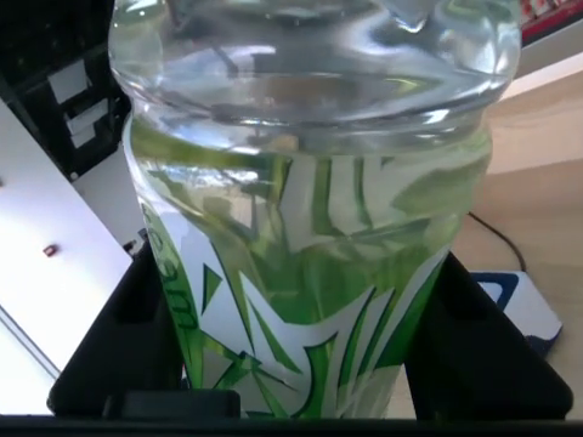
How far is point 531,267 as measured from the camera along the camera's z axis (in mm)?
469

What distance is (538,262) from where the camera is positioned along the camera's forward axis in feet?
1.530

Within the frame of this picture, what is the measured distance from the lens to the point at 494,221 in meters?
0.594

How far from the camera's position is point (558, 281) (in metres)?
0.427

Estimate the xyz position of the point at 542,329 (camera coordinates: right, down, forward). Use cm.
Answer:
(21.1, 9.4, 35.3)

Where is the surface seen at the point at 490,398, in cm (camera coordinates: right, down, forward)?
(3.2, 3.0, 6.8)

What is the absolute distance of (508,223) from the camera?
1.865 feet

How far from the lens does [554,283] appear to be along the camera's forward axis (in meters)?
0.427

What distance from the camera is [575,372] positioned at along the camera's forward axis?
335 mm

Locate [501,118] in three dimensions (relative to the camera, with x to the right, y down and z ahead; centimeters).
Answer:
(31.9, -15.3, 63.5)

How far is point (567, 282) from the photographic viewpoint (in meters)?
0.418

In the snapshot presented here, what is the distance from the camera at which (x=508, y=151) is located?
2.189 feet
